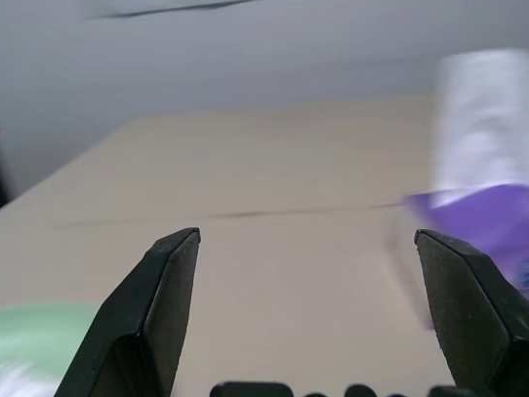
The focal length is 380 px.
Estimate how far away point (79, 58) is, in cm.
123.8
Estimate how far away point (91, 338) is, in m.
0.074
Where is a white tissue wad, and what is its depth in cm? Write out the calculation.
Pixel: (500, 124)
Endpoints: (495, 51), (504, 184)
Span in the image = sqrt((504 - 495)^2 + (184 - 51)^2) = 133 px
Real span ≈ 8.7 cm
Distance from the camera = focal length * real span / span in the image = 380 * 8.7 / 133 = 24.9 cm
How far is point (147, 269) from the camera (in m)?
0.094
